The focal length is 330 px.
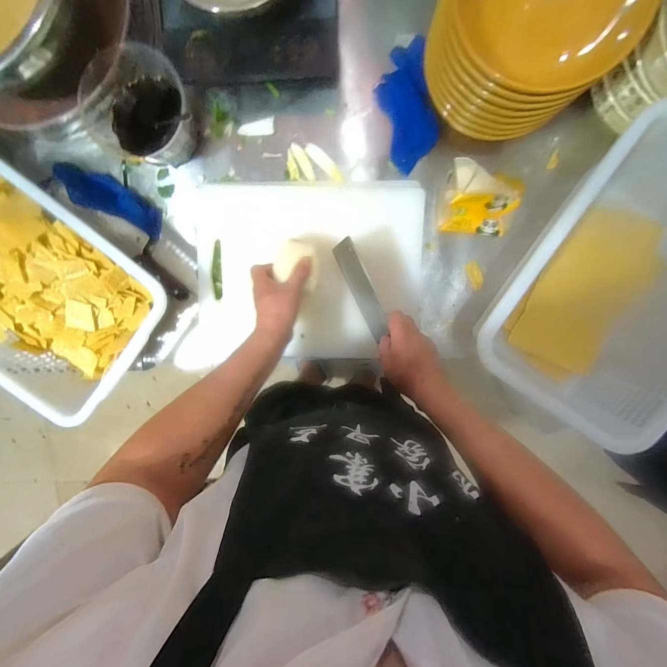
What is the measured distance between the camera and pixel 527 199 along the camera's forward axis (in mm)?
602

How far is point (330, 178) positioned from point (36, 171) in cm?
52.7

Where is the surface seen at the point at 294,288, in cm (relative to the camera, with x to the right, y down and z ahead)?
(-5.8, -6.7, 49.1)

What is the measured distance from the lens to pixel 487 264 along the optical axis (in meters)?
0.600

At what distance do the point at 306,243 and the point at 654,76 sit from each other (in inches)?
21.13

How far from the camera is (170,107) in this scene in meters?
0.570

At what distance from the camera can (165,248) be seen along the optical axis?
61.8 cm

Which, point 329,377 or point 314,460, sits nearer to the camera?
point 314,460

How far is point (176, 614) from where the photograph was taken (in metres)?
0.162

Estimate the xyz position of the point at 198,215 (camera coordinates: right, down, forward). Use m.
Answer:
(-0.234, -0.205, 0.575)

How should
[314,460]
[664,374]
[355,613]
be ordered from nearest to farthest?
[355,613], [314,460], [664,374]

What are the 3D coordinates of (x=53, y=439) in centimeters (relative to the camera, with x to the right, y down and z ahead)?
(-126.7, 48.2, 150.5)

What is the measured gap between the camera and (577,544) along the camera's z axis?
30.4 cm

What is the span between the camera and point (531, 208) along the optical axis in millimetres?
607

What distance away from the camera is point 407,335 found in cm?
46.3

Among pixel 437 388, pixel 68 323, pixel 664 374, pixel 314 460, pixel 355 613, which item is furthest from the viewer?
pixel 68 323

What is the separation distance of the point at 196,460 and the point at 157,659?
22.8 cm

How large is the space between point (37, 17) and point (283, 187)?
35.9 centimetres

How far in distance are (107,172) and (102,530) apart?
61.2 cm

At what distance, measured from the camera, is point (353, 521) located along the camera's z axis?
227 millimetres

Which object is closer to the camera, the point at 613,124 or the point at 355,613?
the point at 355,613

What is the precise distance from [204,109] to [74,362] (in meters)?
0.509

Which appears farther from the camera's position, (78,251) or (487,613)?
(78,251)
